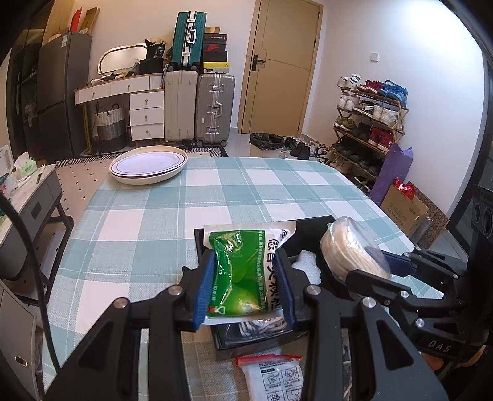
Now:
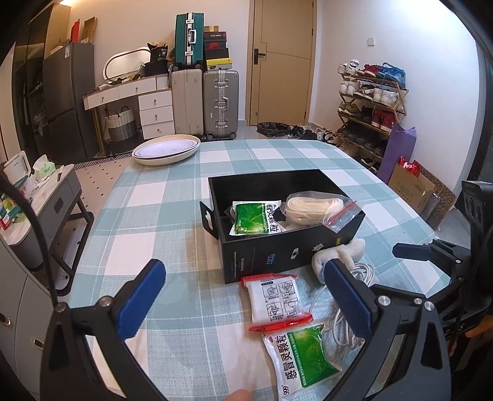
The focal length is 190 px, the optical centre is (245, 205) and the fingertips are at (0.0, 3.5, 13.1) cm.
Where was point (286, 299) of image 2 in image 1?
[289, 387]
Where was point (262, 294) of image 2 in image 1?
[261, 381]
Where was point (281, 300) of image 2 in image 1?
[283, 388]
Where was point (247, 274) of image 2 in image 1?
[243, 354]
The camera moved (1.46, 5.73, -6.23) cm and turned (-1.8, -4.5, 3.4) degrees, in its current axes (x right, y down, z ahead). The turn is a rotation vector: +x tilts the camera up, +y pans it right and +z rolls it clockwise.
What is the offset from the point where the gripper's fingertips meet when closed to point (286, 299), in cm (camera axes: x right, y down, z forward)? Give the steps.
Same point in image 1: (289, 387)
Lens distortion: too large to triangulate
Depth by eye ≈ 16.4 cm
Right of the camera ≈ 4.0 cm
Down from the camera ≈ 9.1 cm
Offset = (right, down, depth) - fingertips = (4.0, 9.1, 16.4) - (0.0, 3.5, 13.1) = (4.0, 5.6, 3.3) cm
Between the fingers? no
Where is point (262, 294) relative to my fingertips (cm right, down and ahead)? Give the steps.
Same point in image 1: (261, 381)
Lens distortion: too large to triangulate
Depth by eye ≈ 17.2 cm
Right of the camera ≈ 1.7 cm
Down from the camera ≈ 8.8 cm
Offset = (right, down, depth) - fingertips = (1.7, 8.8, 17.2) - (0.0, 3.5, 13.1) = (1.7, 5.3, 4.1) cm
Between the fingers? no
